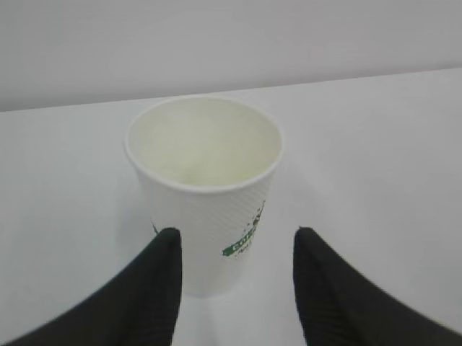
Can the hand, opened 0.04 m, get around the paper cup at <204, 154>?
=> No
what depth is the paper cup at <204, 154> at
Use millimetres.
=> 238 mm
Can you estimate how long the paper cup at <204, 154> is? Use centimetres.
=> 10.8 cm
